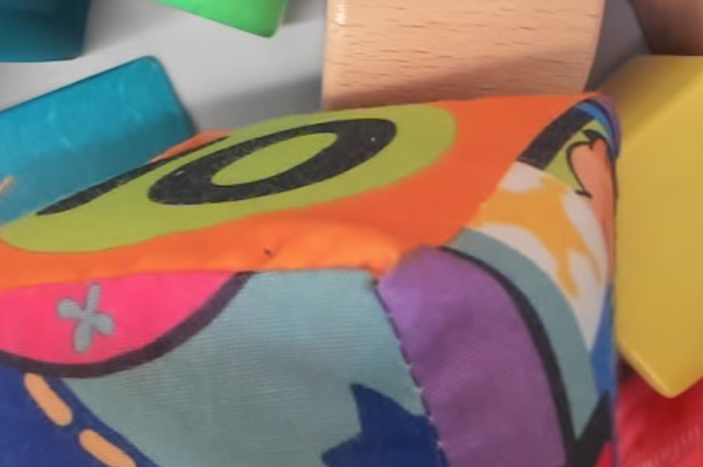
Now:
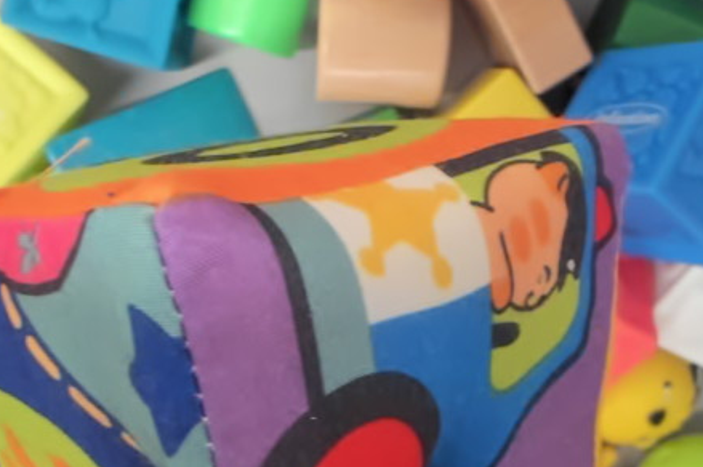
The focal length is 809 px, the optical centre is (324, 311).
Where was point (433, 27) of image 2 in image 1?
out of view
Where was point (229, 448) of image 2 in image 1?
moved
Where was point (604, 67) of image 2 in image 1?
out of view
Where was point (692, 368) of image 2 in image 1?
out of view
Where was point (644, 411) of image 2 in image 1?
out of view
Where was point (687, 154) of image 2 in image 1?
out of view
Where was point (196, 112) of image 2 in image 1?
[89, 143]
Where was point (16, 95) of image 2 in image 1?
out of view
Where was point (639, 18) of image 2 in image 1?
out of view
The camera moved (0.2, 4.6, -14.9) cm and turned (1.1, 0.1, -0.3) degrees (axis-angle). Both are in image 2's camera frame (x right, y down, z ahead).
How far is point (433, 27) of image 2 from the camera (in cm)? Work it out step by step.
In image 1: out of view, so can't triangulate
Depth ≈ 28.2 cm
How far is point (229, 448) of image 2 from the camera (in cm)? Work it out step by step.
In image 1: it moved, so can't triangulate
Depth ≈ 8.2 cm
